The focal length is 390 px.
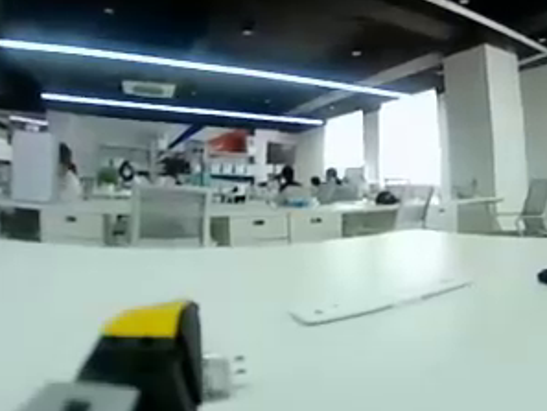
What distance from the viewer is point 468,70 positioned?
13.129 ft

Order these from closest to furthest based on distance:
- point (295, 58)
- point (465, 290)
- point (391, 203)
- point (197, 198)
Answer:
point (465, 290) < point (197, 198) < point (391, 203) < point (295, 58)

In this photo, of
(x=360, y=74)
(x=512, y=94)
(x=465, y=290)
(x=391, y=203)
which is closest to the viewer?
(x=465, y=290)

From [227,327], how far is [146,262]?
16.47 inches

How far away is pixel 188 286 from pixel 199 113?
611.2cm

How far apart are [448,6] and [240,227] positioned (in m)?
2.801

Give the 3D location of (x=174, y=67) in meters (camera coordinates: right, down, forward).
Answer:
(-1.539, -1.900, 5.324)

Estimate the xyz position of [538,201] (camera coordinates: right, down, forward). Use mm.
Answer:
(2355, 61, 2921)

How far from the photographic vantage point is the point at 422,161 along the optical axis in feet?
18.743

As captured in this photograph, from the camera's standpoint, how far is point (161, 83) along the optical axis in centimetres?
588.7

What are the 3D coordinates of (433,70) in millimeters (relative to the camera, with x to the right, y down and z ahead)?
(2351, -1984, 5149)

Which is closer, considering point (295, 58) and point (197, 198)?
point (197, 198)

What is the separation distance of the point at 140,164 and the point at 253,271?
20.957 feet

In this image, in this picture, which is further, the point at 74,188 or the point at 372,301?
the point at 74,188

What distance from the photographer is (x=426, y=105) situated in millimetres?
5679

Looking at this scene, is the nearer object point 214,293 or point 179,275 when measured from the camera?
point 214,293

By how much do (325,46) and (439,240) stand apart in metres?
4.072

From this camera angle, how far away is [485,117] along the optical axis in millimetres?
3809

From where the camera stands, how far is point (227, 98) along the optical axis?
6.340 metres

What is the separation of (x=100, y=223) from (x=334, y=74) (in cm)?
437.9

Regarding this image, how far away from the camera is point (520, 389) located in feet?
0.756

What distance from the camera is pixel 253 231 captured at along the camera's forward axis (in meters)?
2.410

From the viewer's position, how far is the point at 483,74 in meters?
3.786
